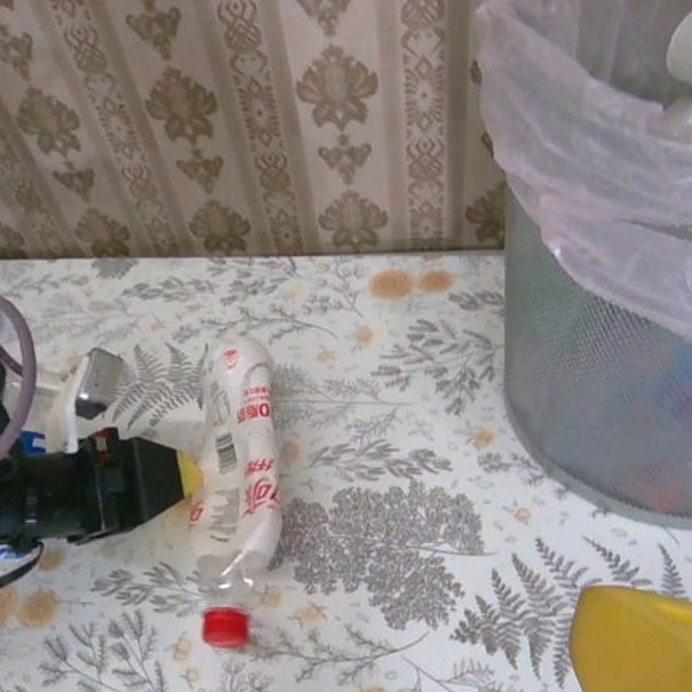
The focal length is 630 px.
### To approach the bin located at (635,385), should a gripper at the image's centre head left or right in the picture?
right

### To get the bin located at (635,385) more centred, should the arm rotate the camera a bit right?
yes

